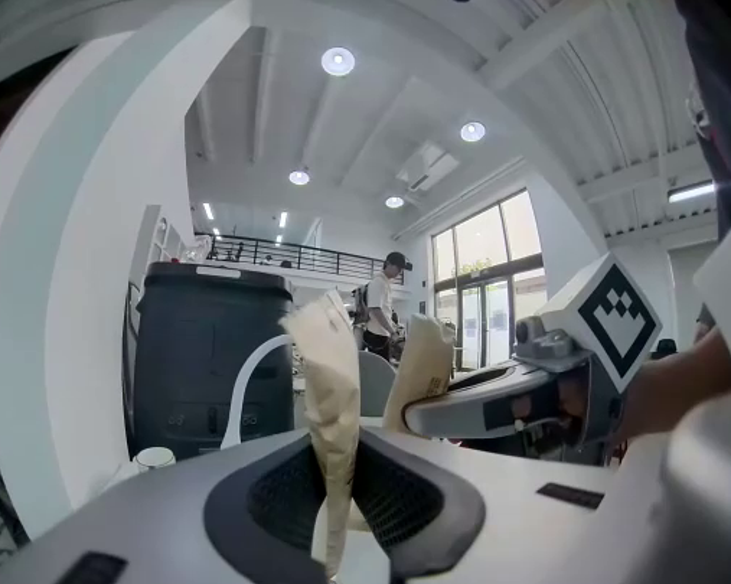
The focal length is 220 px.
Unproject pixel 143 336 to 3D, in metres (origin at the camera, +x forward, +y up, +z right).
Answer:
(0.446, -0.115, -0.657)

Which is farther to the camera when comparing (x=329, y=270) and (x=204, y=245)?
(x=329, y=270)

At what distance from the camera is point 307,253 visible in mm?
6246

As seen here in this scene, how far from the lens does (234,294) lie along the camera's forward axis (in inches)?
23.88

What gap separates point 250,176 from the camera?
5270mm

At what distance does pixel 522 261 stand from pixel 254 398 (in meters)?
5.598

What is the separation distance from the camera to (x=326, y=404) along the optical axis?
0.248 ft

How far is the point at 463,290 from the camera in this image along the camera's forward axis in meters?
5.953

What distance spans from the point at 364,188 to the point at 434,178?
2.015 metres

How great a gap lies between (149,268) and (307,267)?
5.818 m

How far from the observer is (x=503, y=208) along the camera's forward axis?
494.8cm

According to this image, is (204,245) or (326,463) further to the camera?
(204,245)

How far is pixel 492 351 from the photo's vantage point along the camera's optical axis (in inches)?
193.70

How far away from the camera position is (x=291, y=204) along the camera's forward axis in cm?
591.1

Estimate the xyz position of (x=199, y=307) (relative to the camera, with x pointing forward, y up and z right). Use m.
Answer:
(0.540, -0.036, -0.492)

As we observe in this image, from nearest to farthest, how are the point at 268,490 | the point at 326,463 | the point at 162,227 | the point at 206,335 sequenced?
the point at 268,490
the point at 326,463
the point at 206,335
the point at 162,227

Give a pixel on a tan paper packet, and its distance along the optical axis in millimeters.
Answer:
(332, 408), 76 millimeters

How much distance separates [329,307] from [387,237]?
7468mm
